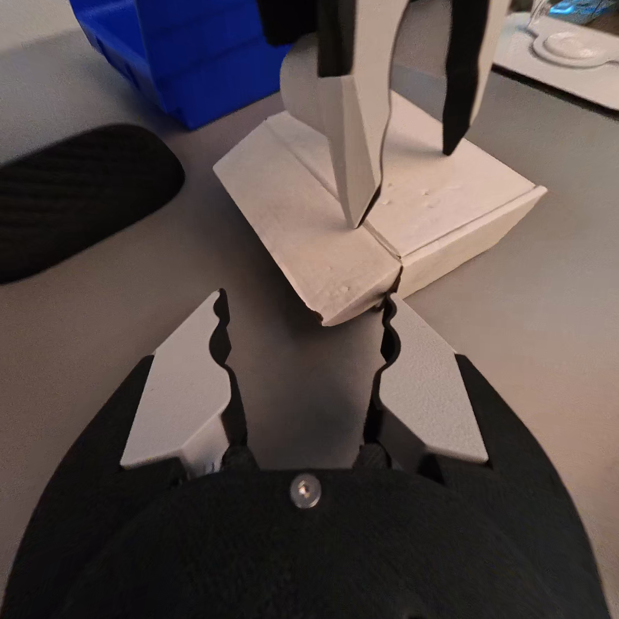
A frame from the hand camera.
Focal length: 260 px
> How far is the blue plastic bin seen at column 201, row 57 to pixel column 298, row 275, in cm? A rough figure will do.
25 cm
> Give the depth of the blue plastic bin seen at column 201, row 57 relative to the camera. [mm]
233 mm
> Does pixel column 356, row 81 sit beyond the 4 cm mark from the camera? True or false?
True
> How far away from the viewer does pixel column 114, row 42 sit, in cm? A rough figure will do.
26 cm
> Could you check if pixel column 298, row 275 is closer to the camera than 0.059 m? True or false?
False
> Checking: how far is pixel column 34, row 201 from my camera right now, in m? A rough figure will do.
0.21 m
